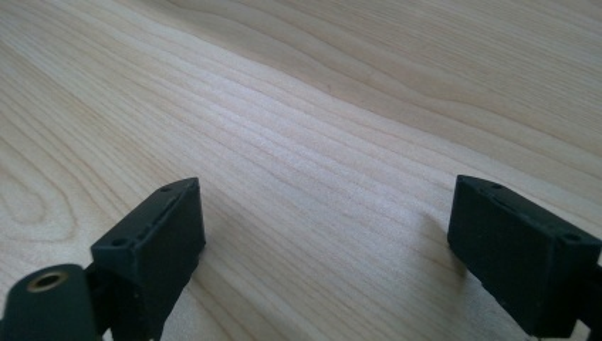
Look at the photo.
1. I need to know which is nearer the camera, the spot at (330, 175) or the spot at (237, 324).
The spot at (237, 324)
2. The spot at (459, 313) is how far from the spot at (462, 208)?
0.035 m
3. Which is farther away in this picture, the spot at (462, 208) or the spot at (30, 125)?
The spot at (30, 125)
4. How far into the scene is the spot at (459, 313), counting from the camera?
0.092 m
